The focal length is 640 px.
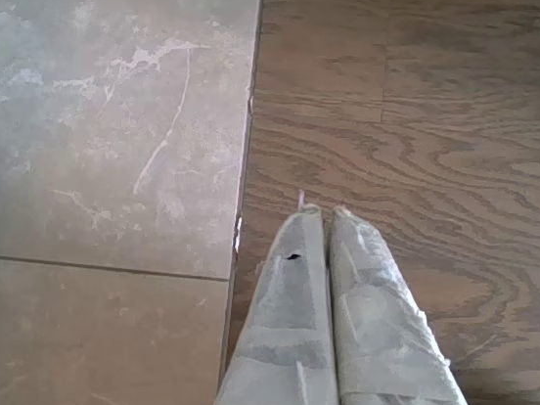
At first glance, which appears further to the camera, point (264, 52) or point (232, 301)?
point (264, 52)

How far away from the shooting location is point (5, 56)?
643 millimetres

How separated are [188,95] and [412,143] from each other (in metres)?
0.228

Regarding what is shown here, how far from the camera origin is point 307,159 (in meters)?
0.629

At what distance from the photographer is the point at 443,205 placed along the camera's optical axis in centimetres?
62.2

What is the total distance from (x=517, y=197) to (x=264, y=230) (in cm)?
25.1

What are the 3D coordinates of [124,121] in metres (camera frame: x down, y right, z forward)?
(-0.078, -0.142, 0.632)

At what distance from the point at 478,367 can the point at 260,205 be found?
0.863 feet

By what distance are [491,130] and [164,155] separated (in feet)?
1.066

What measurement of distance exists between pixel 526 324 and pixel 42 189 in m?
0.490

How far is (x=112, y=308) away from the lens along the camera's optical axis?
0.596 m

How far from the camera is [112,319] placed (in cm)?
59.3

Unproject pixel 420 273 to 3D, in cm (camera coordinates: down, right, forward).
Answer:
(7.0, 14.8, 61.0)

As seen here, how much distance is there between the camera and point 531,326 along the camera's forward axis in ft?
1.975

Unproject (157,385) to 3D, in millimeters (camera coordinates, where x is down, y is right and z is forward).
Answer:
(174, -106, 582)

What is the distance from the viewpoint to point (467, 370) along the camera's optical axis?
0.595 meters

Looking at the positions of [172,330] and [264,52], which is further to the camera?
[264,52]

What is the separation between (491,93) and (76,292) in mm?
453

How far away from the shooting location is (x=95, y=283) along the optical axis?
1.969 feet

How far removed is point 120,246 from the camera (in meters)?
0.608
